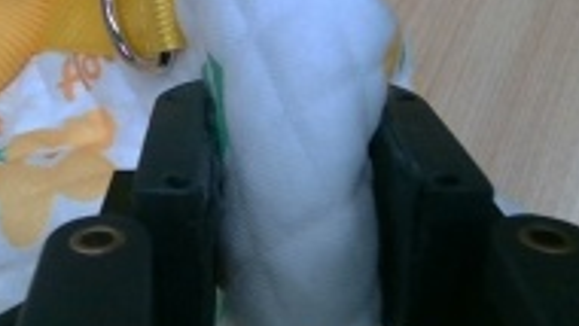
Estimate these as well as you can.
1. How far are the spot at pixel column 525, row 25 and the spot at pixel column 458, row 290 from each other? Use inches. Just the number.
5.3
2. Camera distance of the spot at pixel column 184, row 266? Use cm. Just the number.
7.6
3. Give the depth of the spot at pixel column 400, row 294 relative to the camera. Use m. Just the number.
0.084
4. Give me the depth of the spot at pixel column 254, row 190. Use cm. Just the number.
9.1
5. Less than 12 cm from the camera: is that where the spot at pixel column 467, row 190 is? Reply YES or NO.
YES
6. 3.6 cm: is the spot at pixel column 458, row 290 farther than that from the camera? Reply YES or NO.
YES
